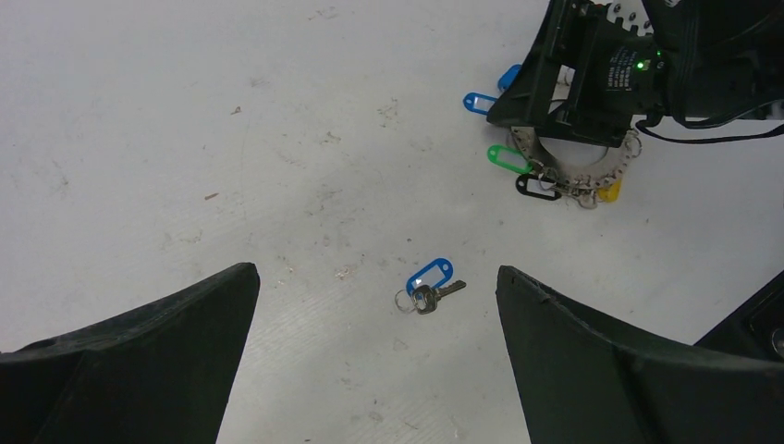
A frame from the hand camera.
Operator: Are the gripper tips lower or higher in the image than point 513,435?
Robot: higher
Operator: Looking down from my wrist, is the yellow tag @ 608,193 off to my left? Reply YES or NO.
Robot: NO
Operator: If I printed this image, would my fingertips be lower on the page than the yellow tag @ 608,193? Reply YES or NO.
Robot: YES
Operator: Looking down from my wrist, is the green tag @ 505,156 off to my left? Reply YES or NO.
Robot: NO
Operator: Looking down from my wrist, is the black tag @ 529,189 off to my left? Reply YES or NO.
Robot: NO
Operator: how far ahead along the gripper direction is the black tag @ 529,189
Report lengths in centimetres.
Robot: about 20.7 centimetres
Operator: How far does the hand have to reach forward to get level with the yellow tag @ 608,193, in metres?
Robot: about 0.209 metres
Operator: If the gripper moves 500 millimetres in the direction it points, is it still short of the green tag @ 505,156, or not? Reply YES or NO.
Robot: NO
